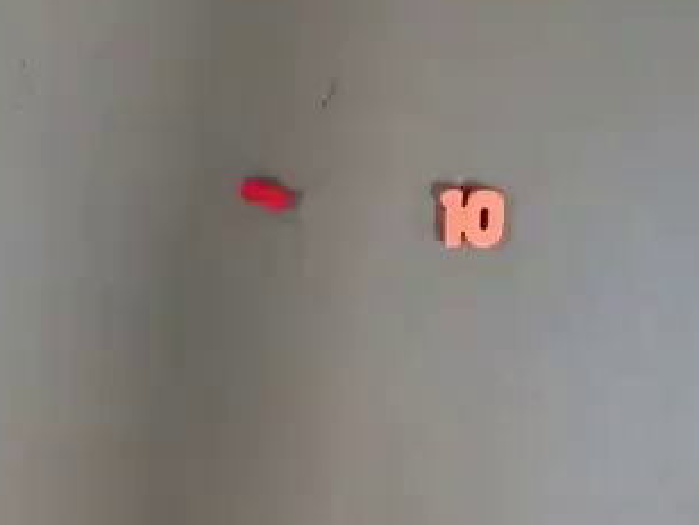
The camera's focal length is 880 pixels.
camera range to the surface at column 659, row 242	584 mm
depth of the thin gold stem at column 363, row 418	not in this picture
lens-to-surface at column 155, row 137 distance	561 mm
table pixel	column 139, row 407
